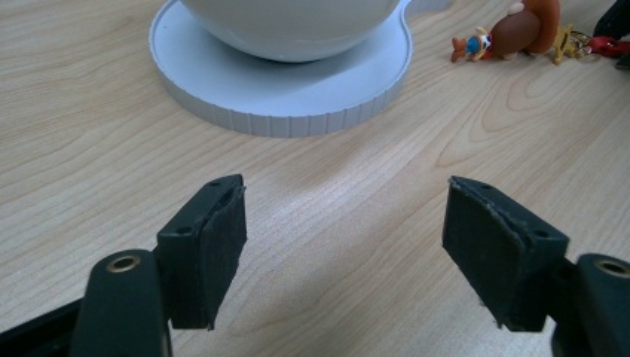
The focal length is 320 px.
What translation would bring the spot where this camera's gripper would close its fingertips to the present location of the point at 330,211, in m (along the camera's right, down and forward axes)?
(-0.002, 0.008, 0.040)

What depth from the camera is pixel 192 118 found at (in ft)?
0.59

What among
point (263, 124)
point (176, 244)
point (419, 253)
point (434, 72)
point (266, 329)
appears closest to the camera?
point (176, 244)

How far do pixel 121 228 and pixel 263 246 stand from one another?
63 mm

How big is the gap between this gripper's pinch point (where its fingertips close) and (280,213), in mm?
47

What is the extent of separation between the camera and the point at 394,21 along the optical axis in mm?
228

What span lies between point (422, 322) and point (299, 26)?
140 millimetres

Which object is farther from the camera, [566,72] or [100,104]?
[566,72]

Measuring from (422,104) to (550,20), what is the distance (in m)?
0.11

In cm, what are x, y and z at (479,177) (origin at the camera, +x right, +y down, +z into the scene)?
(8.8, -0.1, 17.2)

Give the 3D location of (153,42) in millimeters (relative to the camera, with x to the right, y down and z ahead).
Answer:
(-97, -82, 193)

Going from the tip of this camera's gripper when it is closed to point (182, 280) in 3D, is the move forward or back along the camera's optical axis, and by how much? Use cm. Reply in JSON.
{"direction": "back", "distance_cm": 4.4}

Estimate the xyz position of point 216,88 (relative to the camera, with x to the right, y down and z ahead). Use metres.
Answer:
(-0.054, -0.049, 0.176)

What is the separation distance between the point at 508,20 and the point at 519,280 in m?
0.22

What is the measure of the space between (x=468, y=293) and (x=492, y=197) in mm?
72

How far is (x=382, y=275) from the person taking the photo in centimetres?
13.8

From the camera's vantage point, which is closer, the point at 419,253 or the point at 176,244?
the point at 176,244

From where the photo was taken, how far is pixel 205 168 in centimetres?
16.2

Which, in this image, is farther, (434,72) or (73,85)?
(434,72)

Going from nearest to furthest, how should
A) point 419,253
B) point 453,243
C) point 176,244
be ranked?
point 176,244, point 453,243, point 419,253

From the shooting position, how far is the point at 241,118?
17.0 cm

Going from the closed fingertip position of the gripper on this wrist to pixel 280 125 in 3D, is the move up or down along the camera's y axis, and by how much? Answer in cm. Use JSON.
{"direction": "up", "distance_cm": 3.6}

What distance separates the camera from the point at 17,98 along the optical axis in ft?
0.58

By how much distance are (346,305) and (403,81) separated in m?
0.14

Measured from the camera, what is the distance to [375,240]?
0.15 metres

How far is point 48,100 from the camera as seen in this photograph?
0.18 metres

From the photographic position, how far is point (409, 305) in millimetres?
132
